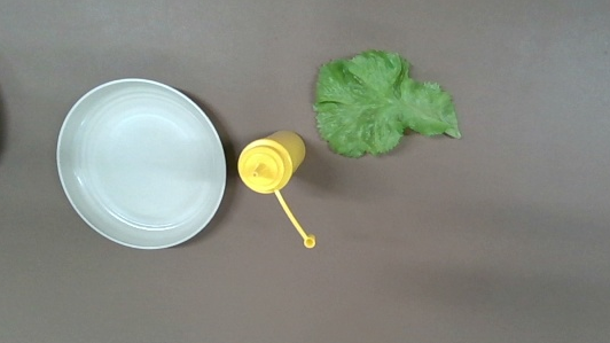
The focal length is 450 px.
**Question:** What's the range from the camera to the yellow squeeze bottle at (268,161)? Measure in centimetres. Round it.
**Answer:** 37

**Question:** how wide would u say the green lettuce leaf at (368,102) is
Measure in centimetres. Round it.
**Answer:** 14

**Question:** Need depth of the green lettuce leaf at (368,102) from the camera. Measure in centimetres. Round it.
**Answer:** 50

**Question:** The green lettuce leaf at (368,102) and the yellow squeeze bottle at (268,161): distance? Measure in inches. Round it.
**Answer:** 7

